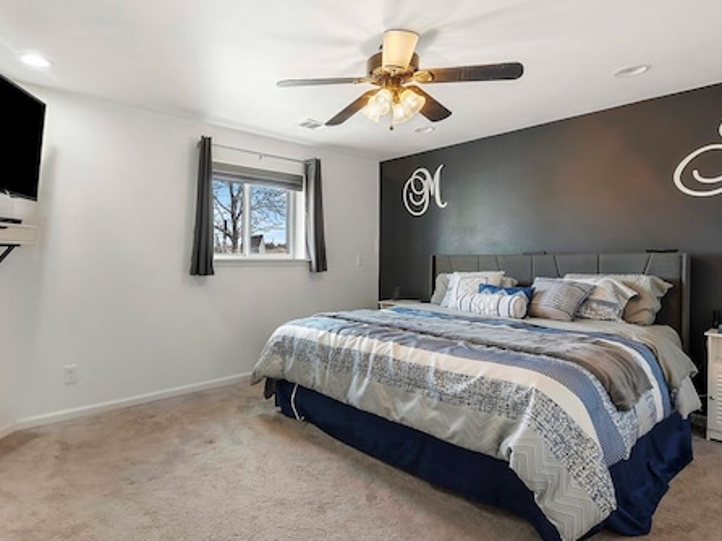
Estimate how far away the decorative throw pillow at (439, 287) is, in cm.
439.1
